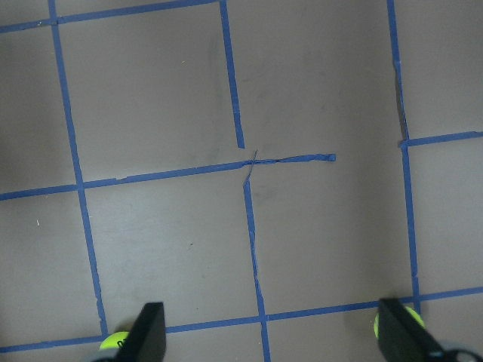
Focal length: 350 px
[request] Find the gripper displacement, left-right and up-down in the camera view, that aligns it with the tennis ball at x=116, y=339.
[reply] left by 20 cm, then down by 20 cm
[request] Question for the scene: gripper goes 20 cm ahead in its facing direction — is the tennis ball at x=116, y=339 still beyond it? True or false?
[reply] true
